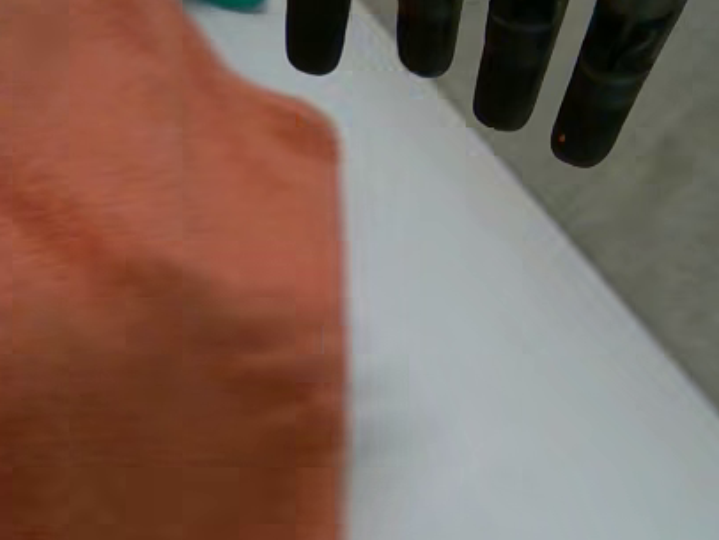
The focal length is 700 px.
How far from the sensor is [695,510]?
1.436ft

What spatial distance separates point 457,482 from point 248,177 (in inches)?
6.89

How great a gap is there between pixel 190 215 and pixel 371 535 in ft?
0.50

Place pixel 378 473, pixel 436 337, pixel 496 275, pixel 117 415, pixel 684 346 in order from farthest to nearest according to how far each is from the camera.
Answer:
pixel 684 346, pixel 496 275, pixel 436 337, pixel 378 473, pixel 117 415

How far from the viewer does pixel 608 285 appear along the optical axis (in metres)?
0.66

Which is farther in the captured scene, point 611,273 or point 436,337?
point 611,273

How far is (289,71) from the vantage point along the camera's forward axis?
505 mm

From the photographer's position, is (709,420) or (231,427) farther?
(709,420)

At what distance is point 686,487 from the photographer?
45.4cm

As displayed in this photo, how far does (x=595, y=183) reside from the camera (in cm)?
67.7

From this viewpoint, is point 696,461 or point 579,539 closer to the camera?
point 579,539

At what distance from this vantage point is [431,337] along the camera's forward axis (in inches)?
14.62

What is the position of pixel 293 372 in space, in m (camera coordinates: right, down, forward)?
(-0.027, 0.041, 0.274)

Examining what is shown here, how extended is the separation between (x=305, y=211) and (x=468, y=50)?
456 mm

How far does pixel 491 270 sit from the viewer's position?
1.618 feet

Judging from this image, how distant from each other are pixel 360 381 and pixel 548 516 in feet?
0.36

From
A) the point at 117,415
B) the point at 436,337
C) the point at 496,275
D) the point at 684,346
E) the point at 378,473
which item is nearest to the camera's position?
the point at 117,415

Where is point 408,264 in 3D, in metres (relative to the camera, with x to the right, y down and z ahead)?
(0.028, -0.003, 0.413)

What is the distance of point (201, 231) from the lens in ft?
0.97

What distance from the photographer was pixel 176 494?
205 mm

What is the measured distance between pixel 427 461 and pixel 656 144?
0.46m

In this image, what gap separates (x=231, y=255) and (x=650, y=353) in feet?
1.42

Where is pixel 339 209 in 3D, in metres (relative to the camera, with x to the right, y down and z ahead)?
(-0.012, -0.033, 0.388)
